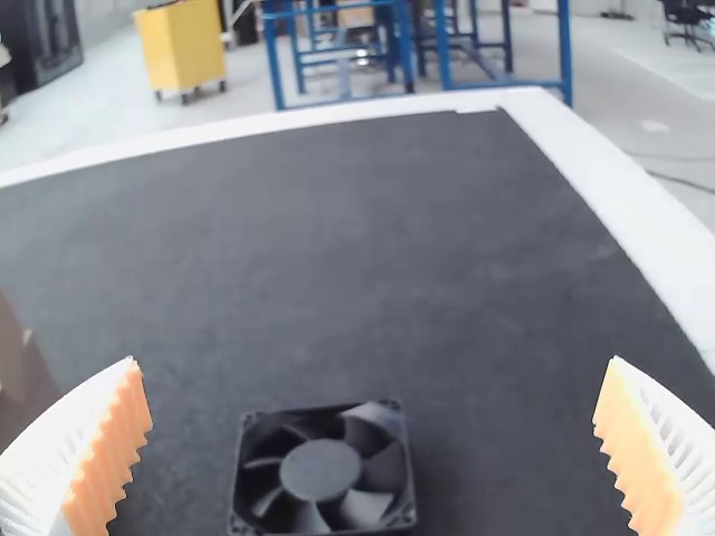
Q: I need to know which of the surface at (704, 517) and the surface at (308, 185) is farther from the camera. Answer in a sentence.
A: The farther one is the surface at (308, 185).
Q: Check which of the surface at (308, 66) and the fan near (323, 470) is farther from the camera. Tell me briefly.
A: The surface at (308, 66), by depth.
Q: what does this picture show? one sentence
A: A gripper's view of a small black cooling fan on a dark surface, with a workshop-like room in the background.
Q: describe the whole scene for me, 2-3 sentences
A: A black square cooling fan lies on a dark grey work surface with a white border, between two ribbed, pale orange and white gripper fingers. A brown object is partly visible at the left edge. Behind the surface is a bright workshop-like space with blue metal frames, a yellow cart on wheels and a dark office chair.
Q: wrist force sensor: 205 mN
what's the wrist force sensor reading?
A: 205 mN
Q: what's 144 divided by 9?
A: 16
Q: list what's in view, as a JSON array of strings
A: ["black cooling fan", "dark grey work surface with white border", "two ribbed gripper fingers", "brown object at left edge", "yellow wheeled cart", "blue metal frames", "dark office chair", "cable on floor"]
